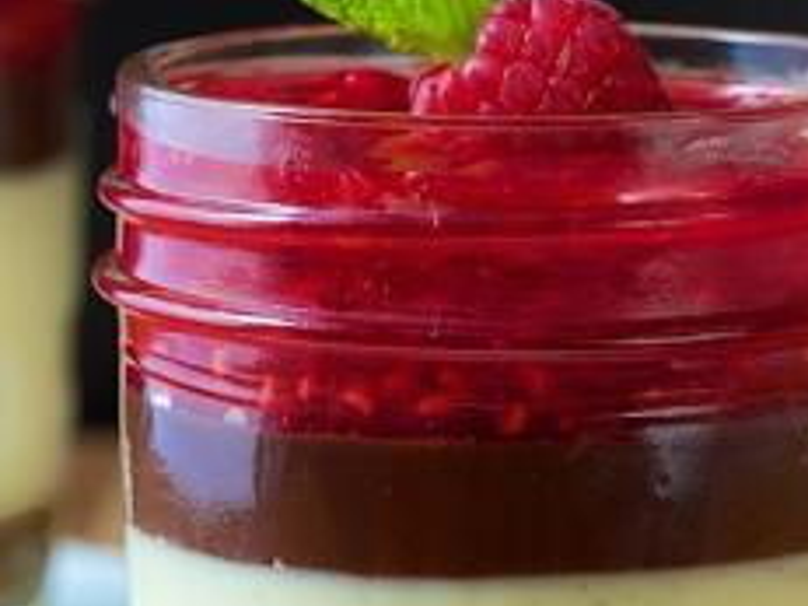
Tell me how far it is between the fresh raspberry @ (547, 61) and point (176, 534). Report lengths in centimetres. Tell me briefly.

The Euclidean distance from the fresh raspberry @ (547, 61) to point (176, 534) measures 5.3 centimeters.

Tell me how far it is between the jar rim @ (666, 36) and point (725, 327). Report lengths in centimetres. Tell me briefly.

The Euclidean distance from the jar rim @ (666, 36) to point (725, 327) measures 5.7 centimeters.

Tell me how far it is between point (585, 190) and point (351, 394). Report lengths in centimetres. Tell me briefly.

The Euclidean distance from point (585, 190) to point (351, 394) measures 2.6 centimeters.

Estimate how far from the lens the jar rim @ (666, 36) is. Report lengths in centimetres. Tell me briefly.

The camera sees the jar rim @ (666, 36) at a depth of 49.4 centimeters.

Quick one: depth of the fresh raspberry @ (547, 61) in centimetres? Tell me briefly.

Seen from the camera, the fresh raspberry @ (547, 61) lies at a depth of 44.8 centimeters.

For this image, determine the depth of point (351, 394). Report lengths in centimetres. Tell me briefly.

The distance between the lens and point (351, 394) is 44.5 centimeters.

